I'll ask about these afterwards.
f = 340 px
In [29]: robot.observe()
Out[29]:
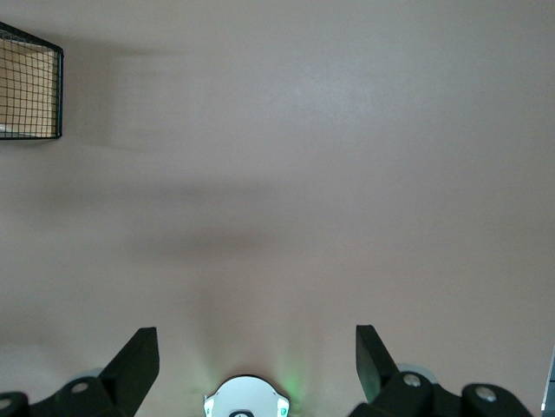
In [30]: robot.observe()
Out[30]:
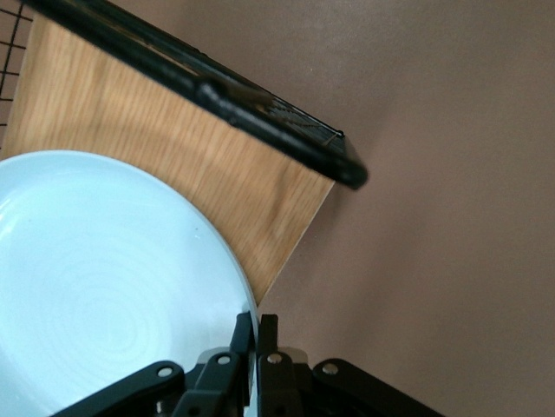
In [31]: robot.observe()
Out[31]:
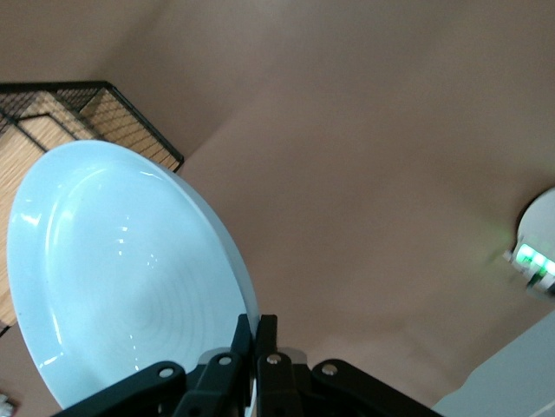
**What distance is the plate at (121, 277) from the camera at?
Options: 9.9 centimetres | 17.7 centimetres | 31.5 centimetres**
17.7 centimetres

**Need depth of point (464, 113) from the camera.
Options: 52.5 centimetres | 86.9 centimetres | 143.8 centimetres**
52.5 centimetres

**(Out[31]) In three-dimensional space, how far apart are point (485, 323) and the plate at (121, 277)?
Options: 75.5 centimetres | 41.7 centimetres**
75.5 centimetres

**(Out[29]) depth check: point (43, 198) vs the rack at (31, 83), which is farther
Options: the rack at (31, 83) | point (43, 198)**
point (43, 198)

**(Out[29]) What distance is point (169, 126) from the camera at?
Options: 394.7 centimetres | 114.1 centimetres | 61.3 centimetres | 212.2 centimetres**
61.3 centimetres

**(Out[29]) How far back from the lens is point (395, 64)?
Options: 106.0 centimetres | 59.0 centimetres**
59.0 centimetres

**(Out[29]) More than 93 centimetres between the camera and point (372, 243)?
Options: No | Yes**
No

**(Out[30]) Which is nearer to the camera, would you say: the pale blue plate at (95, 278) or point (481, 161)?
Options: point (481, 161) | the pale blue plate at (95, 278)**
the pale blue plate at (95, 278)

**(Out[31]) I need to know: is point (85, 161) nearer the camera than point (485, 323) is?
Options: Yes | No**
Yes

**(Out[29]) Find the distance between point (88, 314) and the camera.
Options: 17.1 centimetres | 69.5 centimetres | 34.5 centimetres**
69.5 centimetres

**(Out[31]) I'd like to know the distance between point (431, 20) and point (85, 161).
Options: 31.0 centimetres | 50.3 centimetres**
50.3 centimetres

